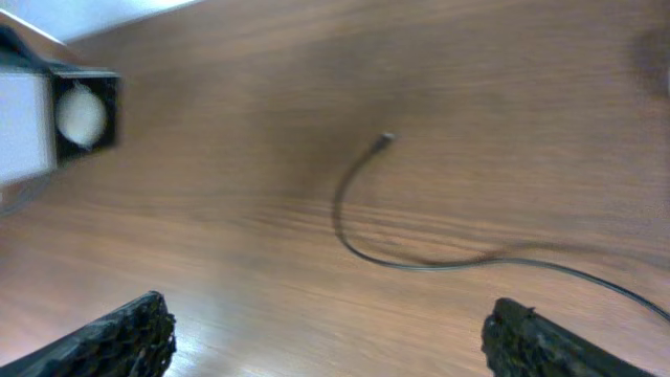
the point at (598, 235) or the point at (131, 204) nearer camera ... the point at (598, 235)
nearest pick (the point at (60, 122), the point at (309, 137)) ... the point at (60, 122)
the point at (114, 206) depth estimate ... 0.594 m
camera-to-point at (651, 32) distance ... 0.311 m
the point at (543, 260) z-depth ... 0.298 m
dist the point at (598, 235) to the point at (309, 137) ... 0.321 m
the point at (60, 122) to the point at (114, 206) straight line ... 0.384 m
